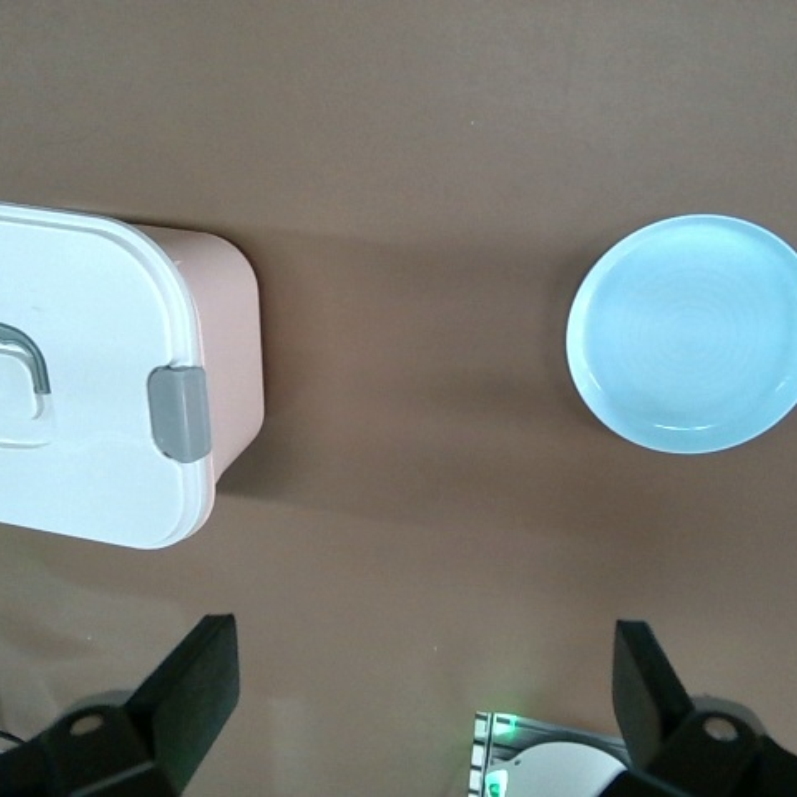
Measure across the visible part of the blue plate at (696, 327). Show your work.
Physical size ≈ 17.9 cm
Opposite edges: (695, 216), (695, 452)
Apparent size = 452 − 216 = 236 px
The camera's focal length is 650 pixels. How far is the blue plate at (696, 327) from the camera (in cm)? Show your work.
Distance = focal length × physical size ÷ apparent size = 650 × 17.9 ÷ 236 = 49.3 cm
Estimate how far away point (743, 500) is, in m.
0.532
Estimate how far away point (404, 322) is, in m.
0.532
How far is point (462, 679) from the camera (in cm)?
66.5
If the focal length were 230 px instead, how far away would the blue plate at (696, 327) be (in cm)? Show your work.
Distance = focal length × physical size ÷ apparent size = 230 × 17.9 ÷ 236 = 17.4 cm
